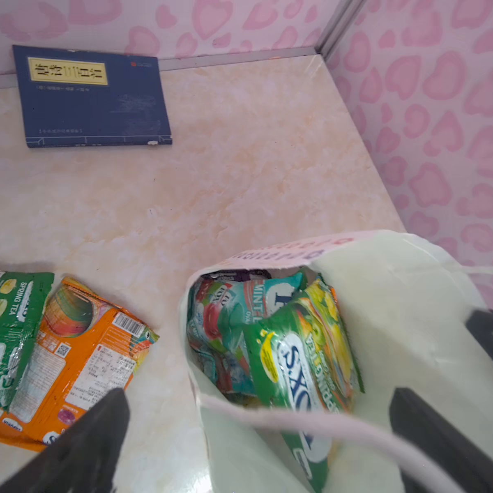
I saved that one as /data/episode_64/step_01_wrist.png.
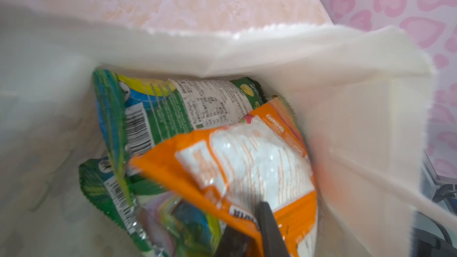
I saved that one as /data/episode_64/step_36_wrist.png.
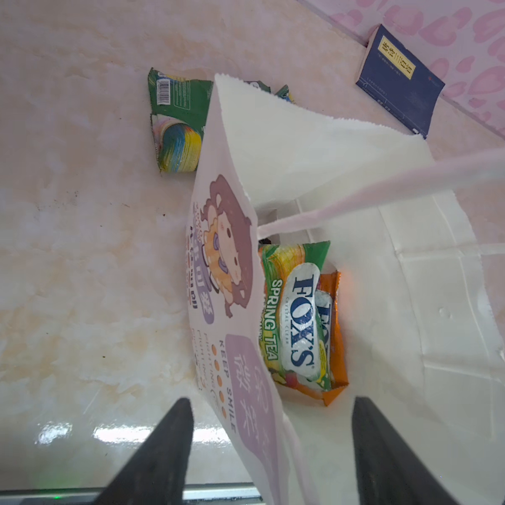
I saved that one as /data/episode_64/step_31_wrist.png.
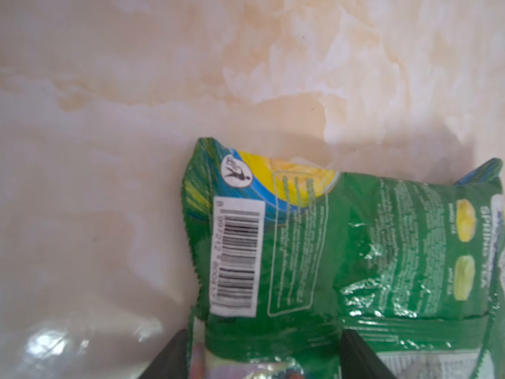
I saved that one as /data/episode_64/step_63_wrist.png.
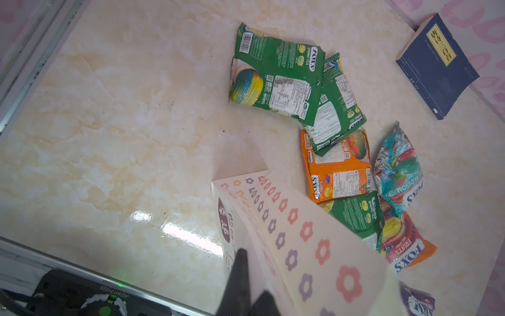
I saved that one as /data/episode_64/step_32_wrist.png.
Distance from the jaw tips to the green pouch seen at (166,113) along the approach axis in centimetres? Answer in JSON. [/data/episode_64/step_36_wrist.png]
{"value_cm": 3.8}
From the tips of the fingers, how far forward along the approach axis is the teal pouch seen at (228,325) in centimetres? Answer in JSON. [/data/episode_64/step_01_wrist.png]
{"value_cm": 15.5}
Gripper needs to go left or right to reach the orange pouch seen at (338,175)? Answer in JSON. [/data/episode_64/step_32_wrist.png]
{"value": "right"}
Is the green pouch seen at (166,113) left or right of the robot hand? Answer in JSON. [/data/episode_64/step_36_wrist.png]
{"value": "left"}
